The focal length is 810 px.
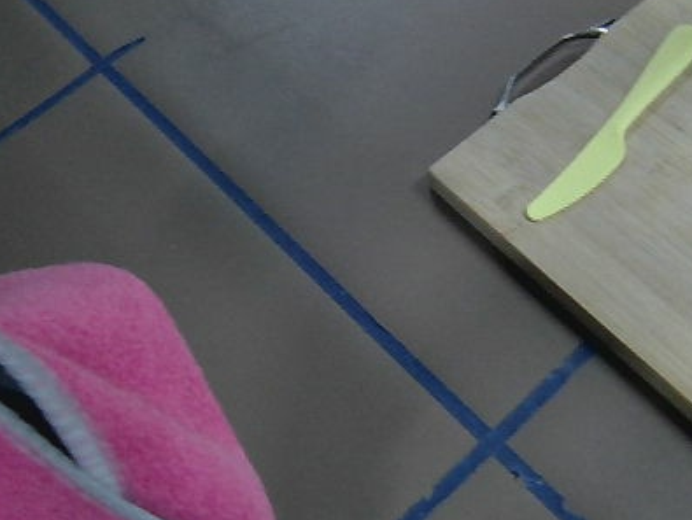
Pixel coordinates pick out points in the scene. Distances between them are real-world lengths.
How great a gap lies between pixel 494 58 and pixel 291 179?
0.538ft

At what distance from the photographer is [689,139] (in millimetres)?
491

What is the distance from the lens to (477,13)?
0.588 metres

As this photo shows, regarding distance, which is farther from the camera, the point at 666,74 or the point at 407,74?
the point at 407,74

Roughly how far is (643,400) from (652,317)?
45 mm

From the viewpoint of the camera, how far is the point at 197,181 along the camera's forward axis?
55.0 centimetres

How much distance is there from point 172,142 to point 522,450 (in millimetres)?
316

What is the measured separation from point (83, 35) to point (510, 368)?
41.7cm

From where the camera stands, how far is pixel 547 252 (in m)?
0.468

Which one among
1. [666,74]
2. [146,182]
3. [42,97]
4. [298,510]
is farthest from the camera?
[42,97]

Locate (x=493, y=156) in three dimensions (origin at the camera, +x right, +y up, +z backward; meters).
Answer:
(0.091, 0.064, -0.506)

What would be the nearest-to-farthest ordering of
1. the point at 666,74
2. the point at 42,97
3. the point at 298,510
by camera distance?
the point at 298,510, the point at 666,74, the point at 42,97

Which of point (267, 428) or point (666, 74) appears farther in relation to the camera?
point (666, 74)

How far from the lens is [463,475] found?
427mm

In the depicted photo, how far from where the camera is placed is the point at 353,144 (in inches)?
21.48

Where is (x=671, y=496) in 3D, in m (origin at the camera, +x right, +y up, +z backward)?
(0.166, -0.121, -0.406)

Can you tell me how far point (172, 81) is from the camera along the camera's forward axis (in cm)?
59.8

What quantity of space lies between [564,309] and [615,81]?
15.8cm

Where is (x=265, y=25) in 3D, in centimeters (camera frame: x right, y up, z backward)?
(-6.0, 17.3, -61.2)

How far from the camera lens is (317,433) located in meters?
0.450

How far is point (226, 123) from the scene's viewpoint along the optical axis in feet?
1.874

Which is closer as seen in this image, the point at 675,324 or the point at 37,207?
the point at 675,324

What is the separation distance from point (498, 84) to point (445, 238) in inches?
4.91
